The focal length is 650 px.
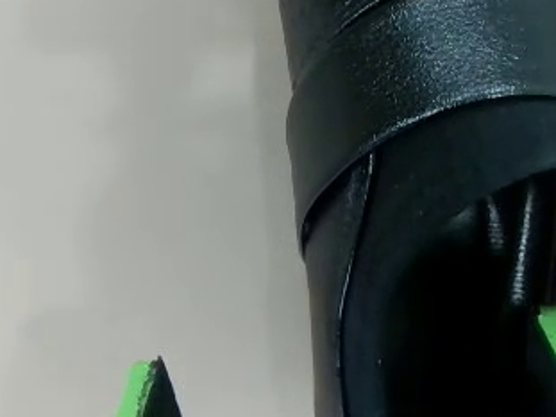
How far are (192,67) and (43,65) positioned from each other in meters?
0.04

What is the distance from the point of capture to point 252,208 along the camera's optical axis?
19.7 cm

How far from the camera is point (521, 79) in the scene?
0.309 feet

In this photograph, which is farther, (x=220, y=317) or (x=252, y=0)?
(x=220, y=317)

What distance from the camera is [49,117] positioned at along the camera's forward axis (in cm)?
18.2

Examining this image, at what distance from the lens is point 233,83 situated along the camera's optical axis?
18.4 cm

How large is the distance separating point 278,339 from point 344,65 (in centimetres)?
12.4

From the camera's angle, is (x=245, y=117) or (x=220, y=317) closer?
(x=245, y=117)

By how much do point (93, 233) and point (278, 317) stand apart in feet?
0.21

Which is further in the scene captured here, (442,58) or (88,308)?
(88,308)

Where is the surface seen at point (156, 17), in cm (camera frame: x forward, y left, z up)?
(17.5, 3.4, 5.4)

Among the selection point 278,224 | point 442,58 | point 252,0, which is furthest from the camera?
point 278,224

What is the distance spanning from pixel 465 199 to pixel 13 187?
5.64 inches

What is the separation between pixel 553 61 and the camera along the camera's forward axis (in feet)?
0.32

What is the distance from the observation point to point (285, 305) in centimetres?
20.8

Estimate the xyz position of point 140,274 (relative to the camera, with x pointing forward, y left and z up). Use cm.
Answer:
(20.0, 4.3, -2.1)

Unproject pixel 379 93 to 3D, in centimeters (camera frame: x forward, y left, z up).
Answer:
(10.1, -1.6, 1.8)

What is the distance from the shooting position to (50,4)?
17.1cm

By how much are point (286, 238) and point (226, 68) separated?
0.06m

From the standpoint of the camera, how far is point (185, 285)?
0.20m

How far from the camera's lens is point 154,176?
0.625 ft

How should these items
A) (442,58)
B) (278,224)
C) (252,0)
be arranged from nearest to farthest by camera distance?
(442,58), (252,0), (278,224)

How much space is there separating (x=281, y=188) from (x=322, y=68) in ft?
0.28
